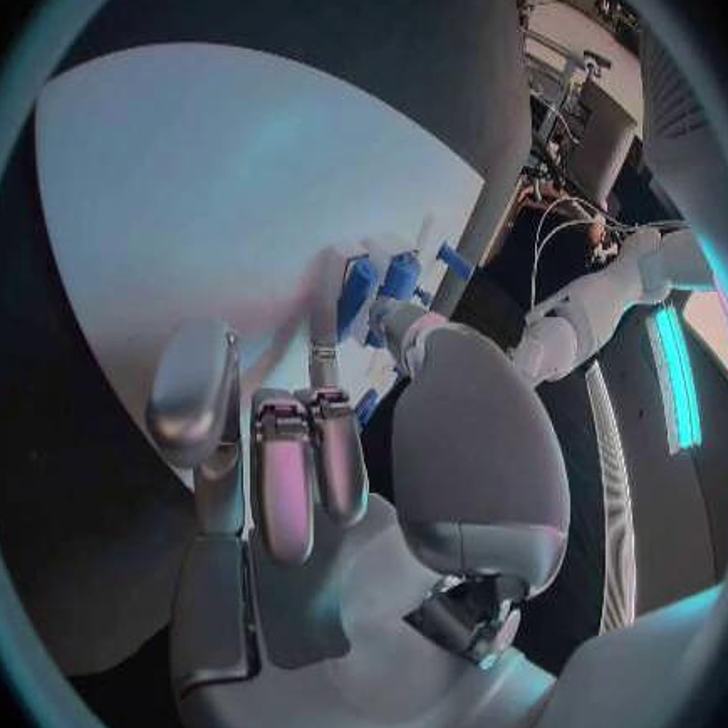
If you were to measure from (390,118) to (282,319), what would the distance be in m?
0.106

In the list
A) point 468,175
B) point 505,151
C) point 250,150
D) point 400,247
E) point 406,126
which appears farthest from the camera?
point 505,151

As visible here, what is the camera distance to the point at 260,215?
0.076 m

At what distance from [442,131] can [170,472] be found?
10.17 inches

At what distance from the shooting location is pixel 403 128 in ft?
0.335

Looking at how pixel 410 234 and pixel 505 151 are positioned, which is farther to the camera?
pixel 505 151

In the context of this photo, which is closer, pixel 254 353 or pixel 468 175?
pixel 254 353

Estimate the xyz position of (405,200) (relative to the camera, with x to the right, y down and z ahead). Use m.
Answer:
(0.030, -0.095, 0.145)

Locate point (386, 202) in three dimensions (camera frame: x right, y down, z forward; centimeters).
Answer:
(1.5, -8.4, 13.1)

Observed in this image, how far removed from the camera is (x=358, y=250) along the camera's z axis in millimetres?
123

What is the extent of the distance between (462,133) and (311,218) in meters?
0.167

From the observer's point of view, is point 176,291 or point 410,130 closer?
point 176,291

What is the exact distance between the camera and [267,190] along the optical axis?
0.235 feet

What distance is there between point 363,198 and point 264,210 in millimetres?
60

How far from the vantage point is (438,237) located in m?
0.230

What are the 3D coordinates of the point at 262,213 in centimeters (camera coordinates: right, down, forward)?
(-4.0, -4.7, 7.6)

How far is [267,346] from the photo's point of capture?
0.389 ft

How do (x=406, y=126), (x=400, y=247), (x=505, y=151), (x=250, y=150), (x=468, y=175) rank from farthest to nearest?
(x=505, y=151), (x=468, y=175), (x=400, y=247), (x=406, y=126), (x=250, y=150)

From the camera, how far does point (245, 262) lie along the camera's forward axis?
0.082 meters

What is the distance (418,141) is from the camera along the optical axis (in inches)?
4.64

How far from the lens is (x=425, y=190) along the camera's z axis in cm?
15.6

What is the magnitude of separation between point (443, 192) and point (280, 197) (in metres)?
0.168

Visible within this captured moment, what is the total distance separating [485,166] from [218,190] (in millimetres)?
329
